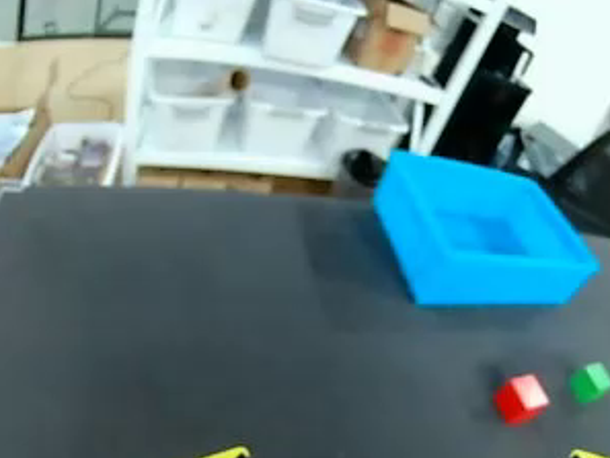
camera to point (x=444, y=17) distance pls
approx. 5.7 feet

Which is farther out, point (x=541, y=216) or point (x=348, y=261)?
point (x=541, y=216)

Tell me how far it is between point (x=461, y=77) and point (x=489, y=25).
approx. 0.8 feet

